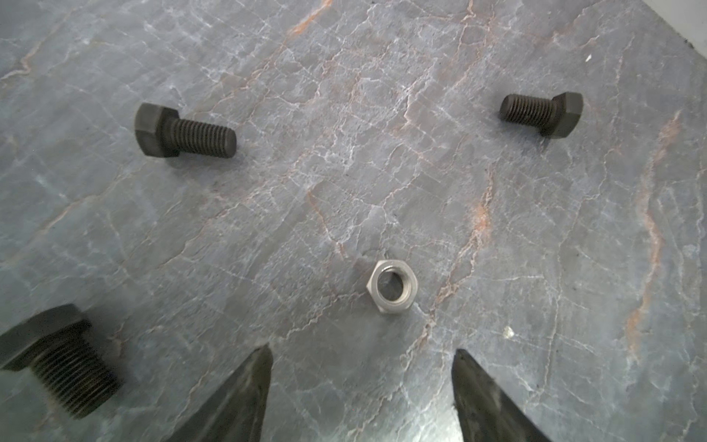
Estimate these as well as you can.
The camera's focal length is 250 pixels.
Query: Should the robot shift its gripper right or left to close the space between the gripper and the black threaded shank at pixel (195, 137)?
Result: left
Query: Consider the black screw at pixel (168, 135). Is the silver nut at pixel (391, 286) to its right or its left in the image?
Result: right
Query: Which way, up or down in the image, would the silver nut at pixel (391, 286) have to slide to end up at the black screw at pixel (168, 135)?
Result: up
Query: To avoid the black threaded shank at pixel (195, 137), does the gripper need to move down or up in the image?
Result: down
